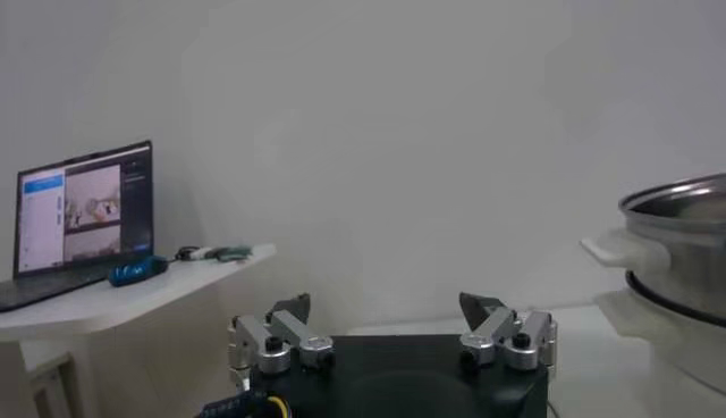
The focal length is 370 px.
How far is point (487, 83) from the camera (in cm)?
64.1
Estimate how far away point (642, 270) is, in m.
0.29
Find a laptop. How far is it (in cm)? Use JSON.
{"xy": [84, 208], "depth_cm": 71.0}
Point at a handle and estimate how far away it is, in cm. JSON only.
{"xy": [618, 249], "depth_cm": 30.6}
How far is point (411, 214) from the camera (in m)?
0.70
